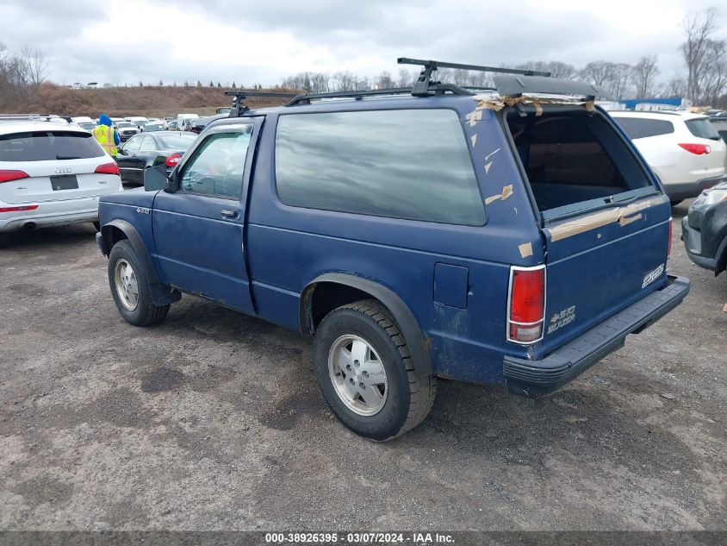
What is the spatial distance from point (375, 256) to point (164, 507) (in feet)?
5.44

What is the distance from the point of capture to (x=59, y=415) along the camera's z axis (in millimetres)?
3607

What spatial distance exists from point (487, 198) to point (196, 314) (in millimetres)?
3665

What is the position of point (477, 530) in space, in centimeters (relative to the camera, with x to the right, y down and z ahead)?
(53, 120, 255)

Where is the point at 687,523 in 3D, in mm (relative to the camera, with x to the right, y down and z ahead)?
(1518, 1169, 2573)

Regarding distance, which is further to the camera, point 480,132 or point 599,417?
point 599,417

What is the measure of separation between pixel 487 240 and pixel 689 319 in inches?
137

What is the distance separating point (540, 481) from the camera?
289 centimetres

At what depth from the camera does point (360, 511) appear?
2699mm

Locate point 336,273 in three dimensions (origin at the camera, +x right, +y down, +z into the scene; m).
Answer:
(-0.16, 0.00, 3.18)

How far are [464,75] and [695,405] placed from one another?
4.98 m

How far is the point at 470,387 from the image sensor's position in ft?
12.7

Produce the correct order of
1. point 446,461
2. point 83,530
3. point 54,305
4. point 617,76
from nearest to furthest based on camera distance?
point 83,530
point 446,461
point 54,305
point 617,76

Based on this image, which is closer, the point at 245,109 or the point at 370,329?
the point at 370,329

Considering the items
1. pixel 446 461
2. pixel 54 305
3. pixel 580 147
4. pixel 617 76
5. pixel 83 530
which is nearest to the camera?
pixel 83 530

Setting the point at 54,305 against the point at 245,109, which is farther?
the point at 54,305

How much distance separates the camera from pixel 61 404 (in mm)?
3748

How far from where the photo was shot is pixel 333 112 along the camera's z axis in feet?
11.1

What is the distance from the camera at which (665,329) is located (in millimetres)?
4826

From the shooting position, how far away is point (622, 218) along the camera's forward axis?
3.06 metres

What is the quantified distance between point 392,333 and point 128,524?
158cm

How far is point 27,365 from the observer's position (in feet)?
14.3

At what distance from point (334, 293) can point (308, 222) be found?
480mm
